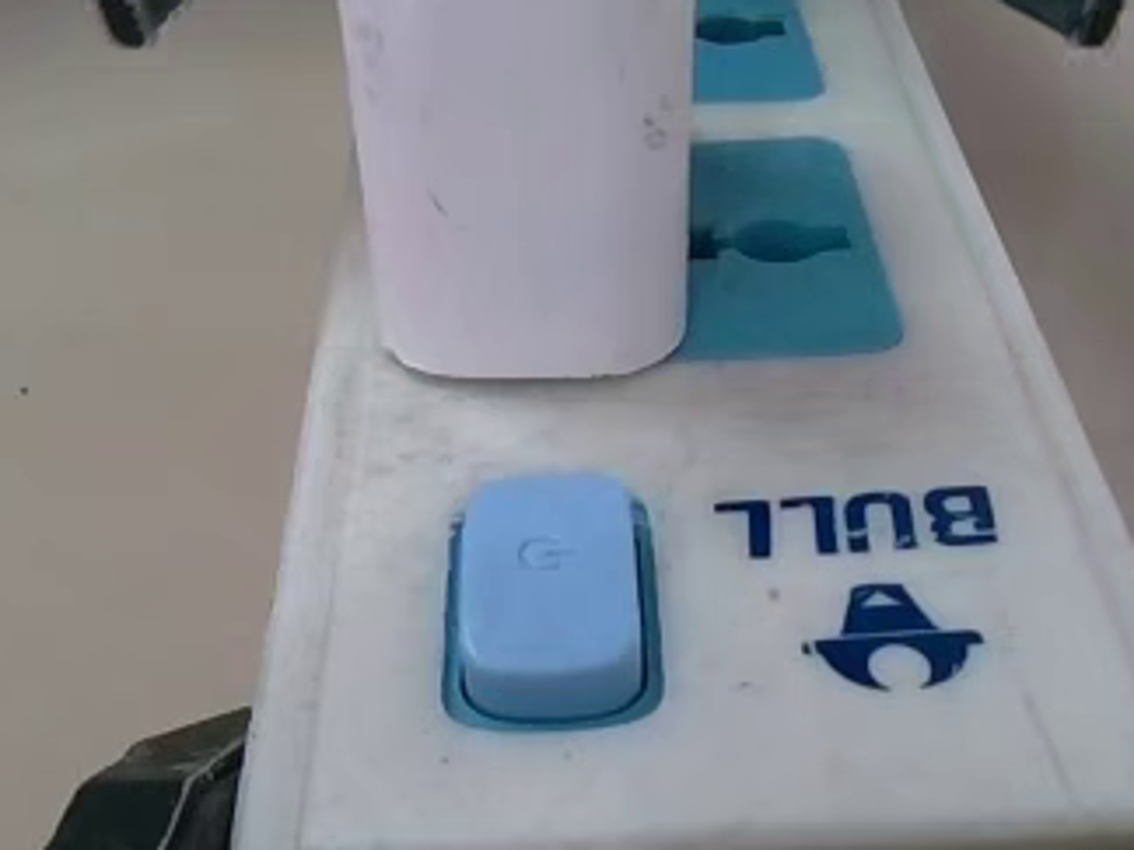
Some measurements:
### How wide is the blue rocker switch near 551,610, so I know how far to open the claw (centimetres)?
1.0

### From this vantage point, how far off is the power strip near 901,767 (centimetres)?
7.4

